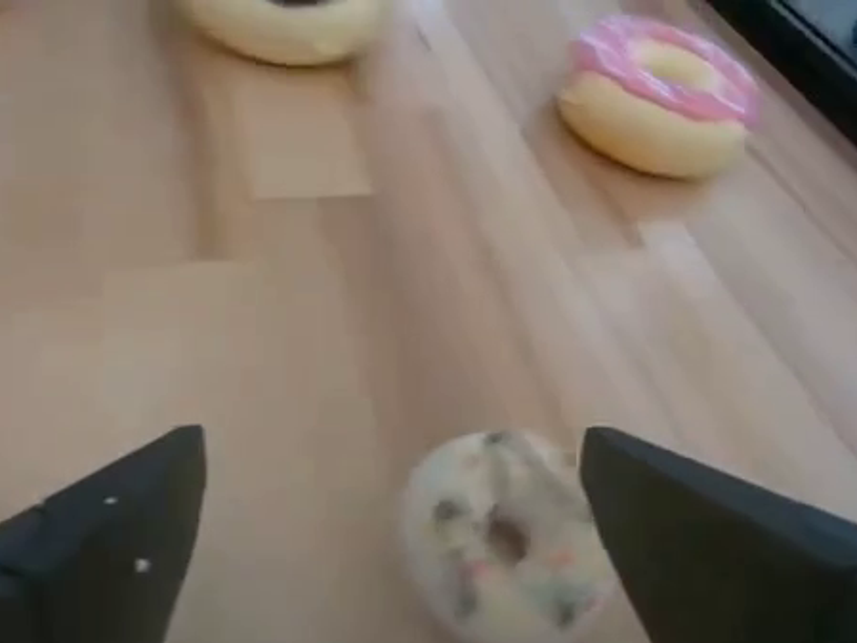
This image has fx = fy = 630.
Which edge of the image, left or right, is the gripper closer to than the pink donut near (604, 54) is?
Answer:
left
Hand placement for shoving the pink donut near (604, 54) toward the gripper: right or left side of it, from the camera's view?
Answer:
right
